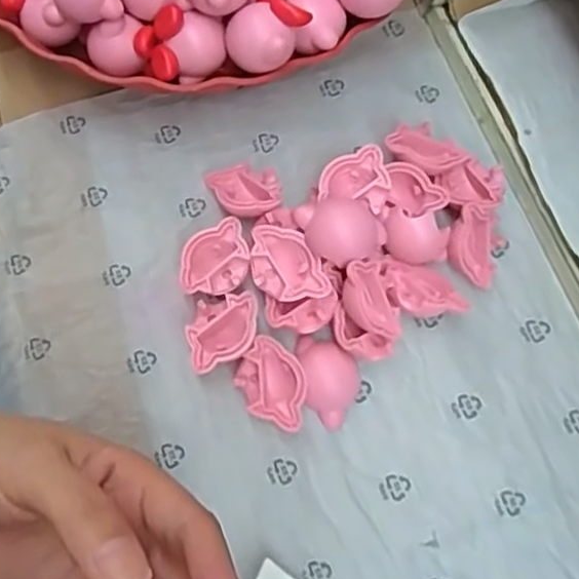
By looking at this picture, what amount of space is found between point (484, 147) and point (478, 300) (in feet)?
0.239

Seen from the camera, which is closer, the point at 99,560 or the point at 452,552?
the point at 99,560

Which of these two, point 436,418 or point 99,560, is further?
point 436,418

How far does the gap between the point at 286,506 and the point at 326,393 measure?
46 mm

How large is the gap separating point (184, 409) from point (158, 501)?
0.217 ft

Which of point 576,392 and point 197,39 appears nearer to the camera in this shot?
point 197,39

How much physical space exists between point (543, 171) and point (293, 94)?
0.116 meters

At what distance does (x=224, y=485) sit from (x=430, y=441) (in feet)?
0.286

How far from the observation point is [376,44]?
1.111 feet

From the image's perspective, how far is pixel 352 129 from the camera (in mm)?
329

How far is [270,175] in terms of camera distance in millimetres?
308

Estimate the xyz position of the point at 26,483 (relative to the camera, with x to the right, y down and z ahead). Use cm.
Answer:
(-8.1, 5.8, 21.3)

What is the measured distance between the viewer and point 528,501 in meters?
0.316

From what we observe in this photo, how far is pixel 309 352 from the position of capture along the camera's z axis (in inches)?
11.95

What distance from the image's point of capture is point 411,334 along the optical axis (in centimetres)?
32.0

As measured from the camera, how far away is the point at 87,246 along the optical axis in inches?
11.69

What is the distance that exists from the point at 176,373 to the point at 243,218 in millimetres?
72

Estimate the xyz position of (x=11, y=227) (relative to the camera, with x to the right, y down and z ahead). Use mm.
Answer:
(-125, -27, 293)

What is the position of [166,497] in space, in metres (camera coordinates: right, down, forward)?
(-0.041, 0.065, 0.231)

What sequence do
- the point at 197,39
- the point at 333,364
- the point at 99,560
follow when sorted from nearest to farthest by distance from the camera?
the point at 99,560 → the point at 197,39 → the point at 333,364

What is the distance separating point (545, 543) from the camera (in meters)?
0.314

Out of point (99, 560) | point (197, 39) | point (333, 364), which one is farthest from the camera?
point (333, 364)

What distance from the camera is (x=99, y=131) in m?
0.308
